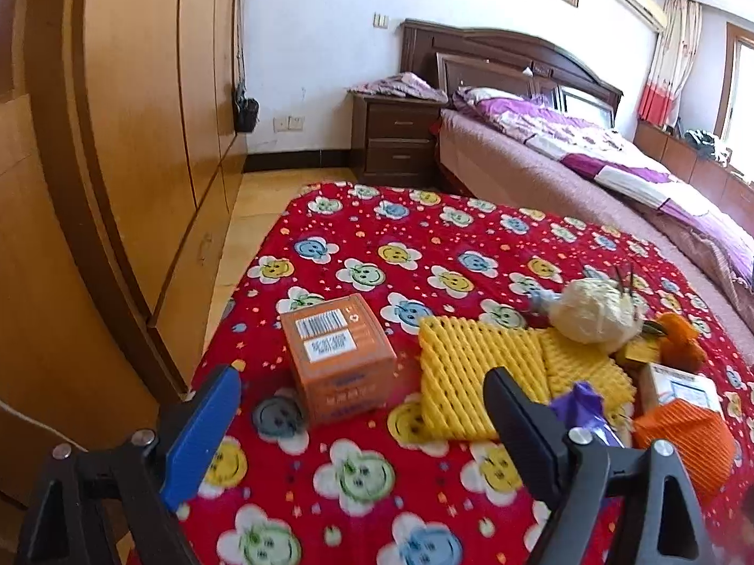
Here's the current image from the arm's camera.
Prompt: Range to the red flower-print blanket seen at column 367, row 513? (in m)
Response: Around 0.126 meters.

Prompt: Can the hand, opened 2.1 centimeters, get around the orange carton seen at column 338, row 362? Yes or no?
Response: No

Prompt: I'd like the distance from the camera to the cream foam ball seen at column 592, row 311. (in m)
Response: Roughly 0.180 meters from the viewpoint.

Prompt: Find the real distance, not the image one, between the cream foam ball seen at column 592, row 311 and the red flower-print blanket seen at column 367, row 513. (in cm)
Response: Approximately 18.2 centimeters.

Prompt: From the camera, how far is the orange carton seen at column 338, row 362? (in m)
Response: About 0.138 meters from the camera.

